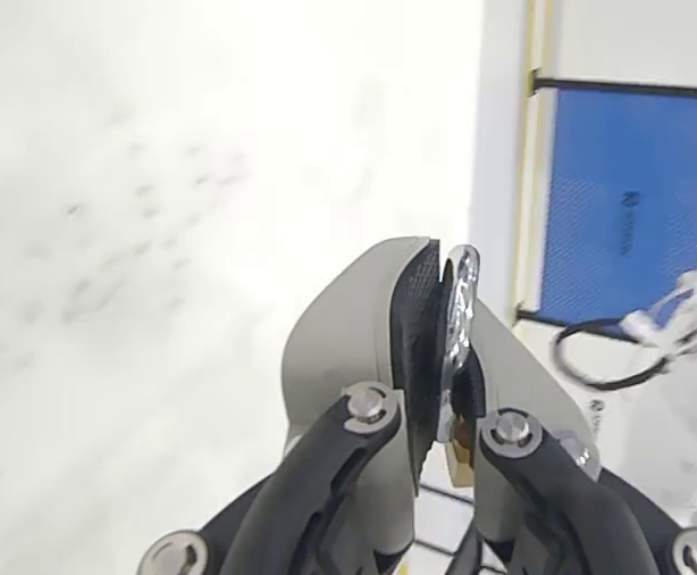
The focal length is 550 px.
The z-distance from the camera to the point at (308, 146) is 0.334 m.
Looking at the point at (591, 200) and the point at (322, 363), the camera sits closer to the point at (322, 363).
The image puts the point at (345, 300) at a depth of 0.114 m.
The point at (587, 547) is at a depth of 0.068 m.
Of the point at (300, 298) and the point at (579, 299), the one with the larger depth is the point at (579, 299).
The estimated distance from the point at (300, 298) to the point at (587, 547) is 0.306 m.
